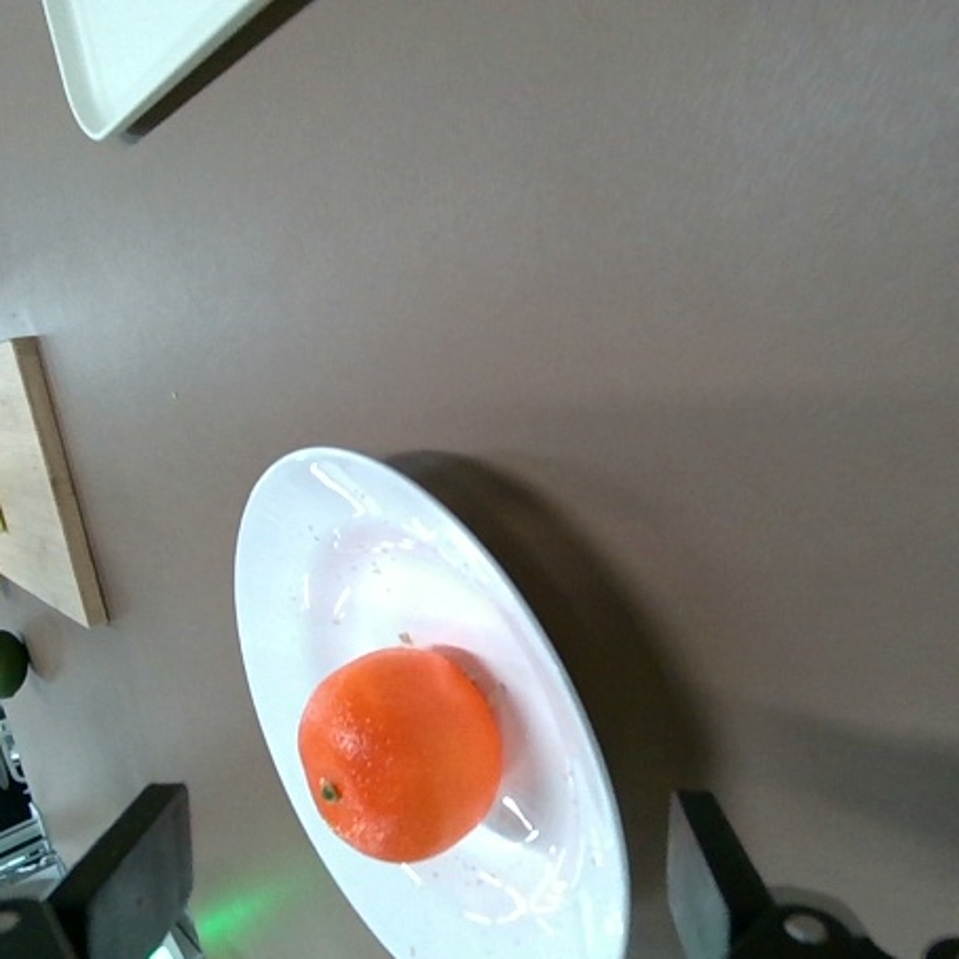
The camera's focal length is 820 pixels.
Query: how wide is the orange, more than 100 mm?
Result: no
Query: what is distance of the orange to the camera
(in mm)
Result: 267
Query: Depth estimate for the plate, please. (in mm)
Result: 335
